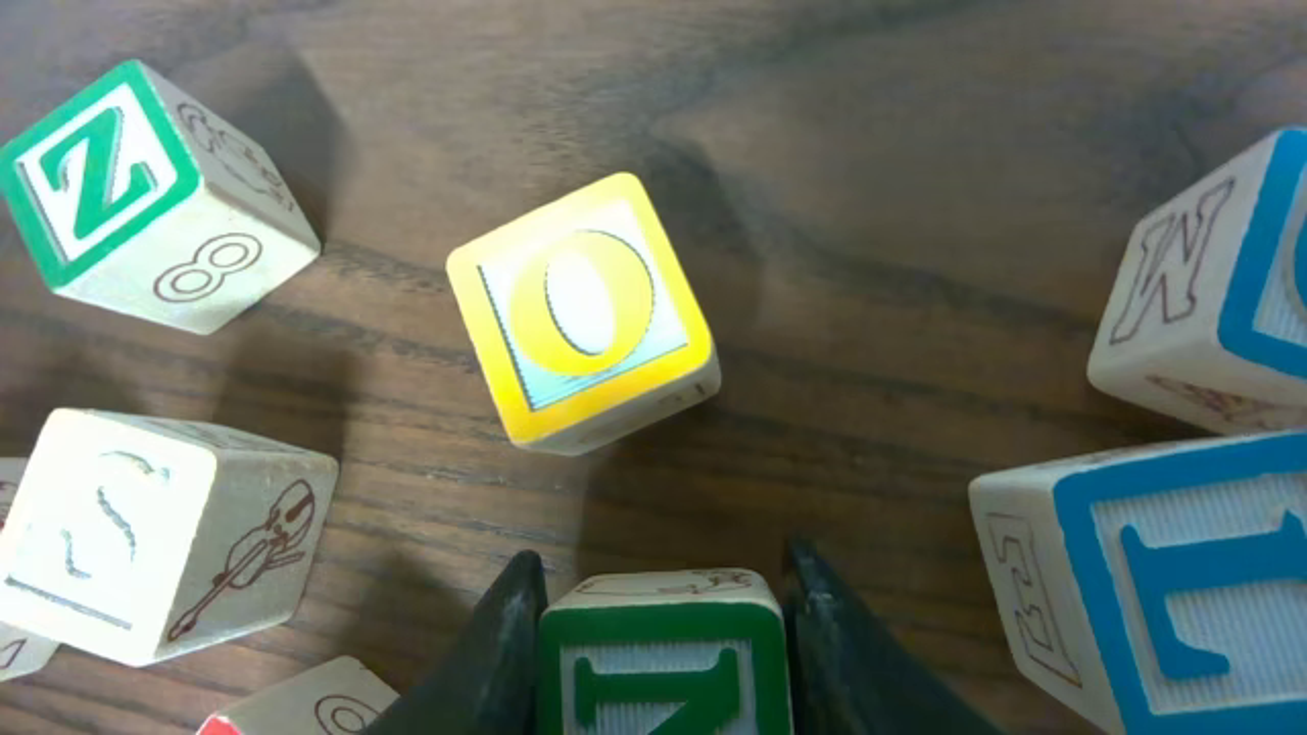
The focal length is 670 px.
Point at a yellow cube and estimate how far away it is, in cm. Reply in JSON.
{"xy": [583, 317], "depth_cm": 8.8}
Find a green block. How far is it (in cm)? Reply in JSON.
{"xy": [97, 166], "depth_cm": 10.4}
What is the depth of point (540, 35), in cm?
13.2
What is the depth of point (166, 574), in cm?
9.0
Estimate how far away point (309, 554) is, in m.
0.12
